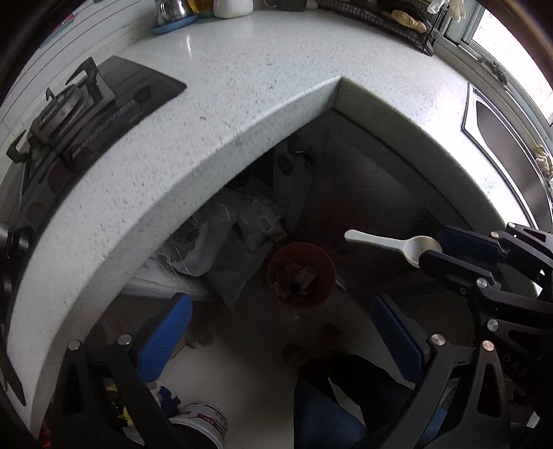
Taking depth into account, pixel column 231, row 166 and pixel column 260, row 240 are 59.0 centimetres apart.
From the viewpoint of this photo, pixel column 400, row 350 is 7.0 centimetres away.
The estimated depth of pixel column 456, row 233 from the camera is 11.1 centimetres.
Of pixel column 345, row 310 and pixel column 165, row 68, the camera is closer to pixel column 165, row 68.
